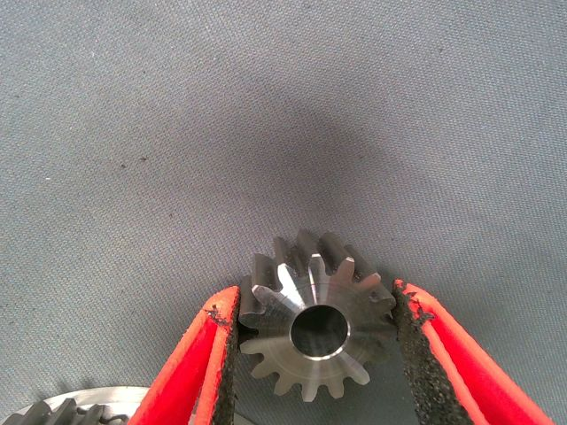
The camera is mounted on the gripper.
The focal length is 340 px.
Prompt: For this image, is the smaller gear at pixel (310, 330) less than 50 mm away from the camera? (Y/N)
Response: N

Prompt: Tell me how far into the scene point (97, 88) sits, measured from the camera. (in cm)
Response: 9.7 cm

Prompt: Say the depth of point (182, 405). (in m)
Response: 0.065 m

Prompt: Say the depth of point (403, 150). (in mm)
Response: 112 mm

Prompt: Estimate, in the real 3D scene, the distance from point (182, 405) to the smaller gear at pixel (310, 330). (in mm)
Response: 37 mm

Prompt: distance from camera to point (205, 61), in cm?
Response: 9.9 cm

